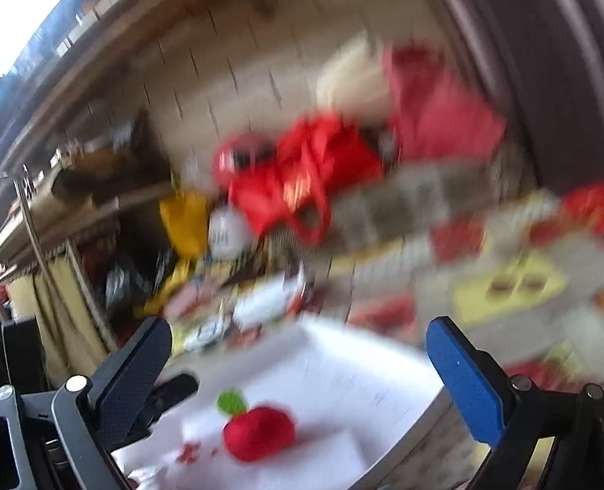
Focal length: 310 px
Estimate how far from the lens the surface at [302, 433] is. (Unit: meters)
0.263
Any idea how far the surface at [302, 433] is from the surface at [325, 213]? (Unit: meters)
0.509
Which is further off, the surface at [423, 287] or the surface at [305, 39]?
surface at [305, 39]
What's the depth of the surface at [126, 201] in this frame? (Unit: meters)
0.827
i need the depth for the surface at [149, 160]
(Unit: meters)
1.090
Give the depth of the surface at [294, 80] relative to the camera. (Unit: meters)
0.979
